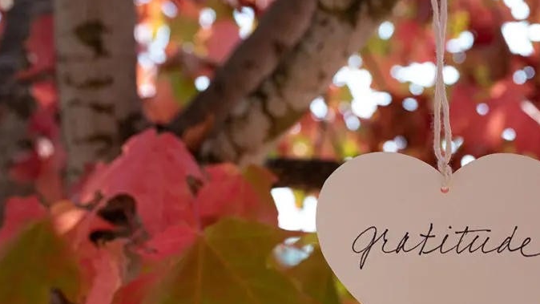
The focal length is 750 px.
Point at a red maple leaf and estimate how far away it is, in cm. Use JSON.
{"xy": [151, 180], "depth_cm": 31.4}
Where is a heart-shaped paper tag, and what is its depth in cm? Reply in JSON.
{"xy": [449, 249], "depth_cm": 25.2}
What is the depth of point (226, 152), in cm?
40.6
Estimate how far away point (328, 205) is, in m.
0.252
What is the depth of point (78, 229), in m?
0.331
